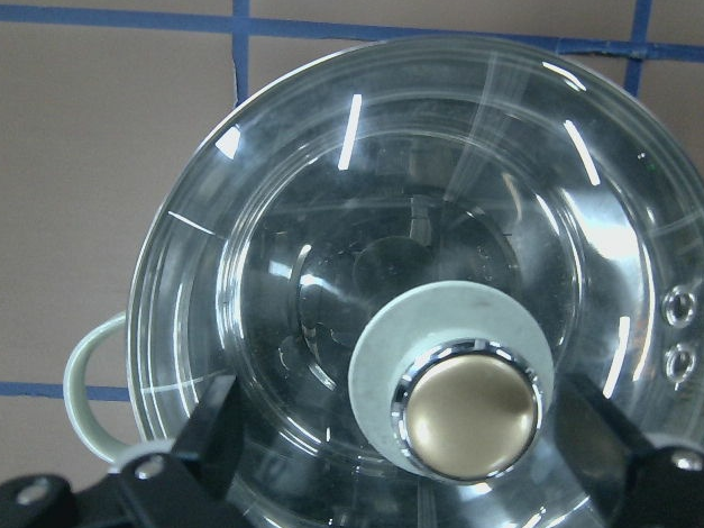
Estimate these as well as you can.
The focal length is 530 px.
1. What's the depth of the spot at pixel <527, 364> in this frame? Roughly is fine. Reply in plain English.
The depth of the spot at pixel <527, 364> is 0.15 m.
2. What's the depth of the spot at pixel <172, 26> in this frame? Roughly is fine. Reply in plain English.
The depth of the spot at pixel <172, 26> is 0.31 m.
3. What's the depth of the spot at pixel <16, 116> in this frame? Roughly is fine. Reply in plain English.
The depth of the spot at pixel <16, 116> is 0.32 m.
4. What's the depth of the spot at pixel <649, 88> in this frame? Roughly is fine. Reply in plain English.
The depth of the spot at pixel <649, 88> is 0.32 m.
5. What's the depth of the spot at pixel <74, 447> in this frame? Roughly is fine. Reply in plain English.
The depth of the spot at pixel <74, 447> is 0.36 m.
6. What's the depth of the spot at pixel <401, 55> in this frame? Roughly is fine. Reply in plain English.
The depth of the spot at pixel <401, 55> is 0.19 m.
